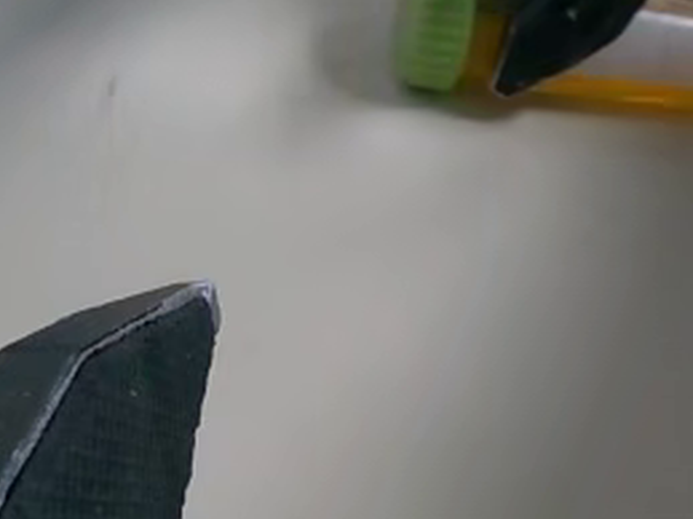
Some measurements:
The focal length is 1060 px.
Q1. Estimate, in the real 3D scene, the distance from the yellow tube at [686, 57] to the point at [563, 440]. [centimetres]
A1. 11.2 centimetres

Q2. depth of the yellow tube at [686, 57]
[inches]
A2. 9.8 inches

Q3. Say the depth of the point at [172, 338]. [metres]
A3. 0.094 metres

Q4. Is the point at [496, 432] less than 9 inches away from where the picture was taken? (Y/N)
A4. Y

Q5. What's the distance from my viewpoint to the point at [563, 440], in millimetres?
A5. 184 millimetres

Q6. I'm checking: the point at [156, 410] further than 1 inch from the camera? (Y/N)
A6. Y

